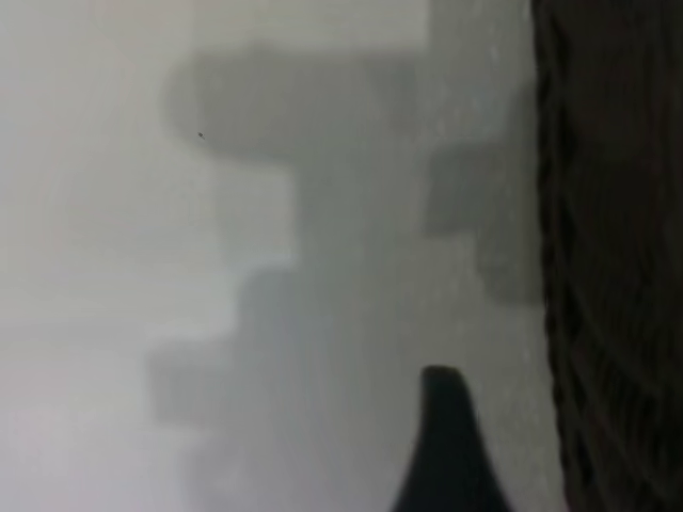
Input: Is pixel (470, 474) farther from the camera than pixel (358, 333), or is it the other way around?
A. pixel (358, 333)
B. pixel (470, 474)
Output: A.
Input: Could you estimate how far pixel (25, 107) is from the camera?
A. 31.2 cm
B. 18.8 cm
Output: B.
Input: What's the camera's distance to pixel (440, 363)?
A. 35.8 cm
B. 20.6 cm
Output: B.
Input: What distance is there between pixel (470, 474) and pixel (358, 333)?
A. 2.6 cm
B. 5.5 cm
C. 11.5 cm
D. 23.9 cm
Output: C.
Input: Pixel (3, 189) — depth?
A. 59.7 cm
B. 10.8 cm
C. 33.8 cm
D. 19.1 cm
Output: D.
Input: What's the straight distance from pixel (518, 91) over to pixel (25, 107)?
A. 14.3 cm
B. 21.3 cm
C. 47.4 cm
D. 31.8 cm
Output: A.
Input: Can you tell how far pixel (518, 91) is from the camera?
A. 19.7 cm
B. 12.7 cm
Output: A.
Input: Let me know the depth of pixel (225, 486).
A. 56.1 cm
B. 20.7 cm
C. 34.0 cm
Output: B.
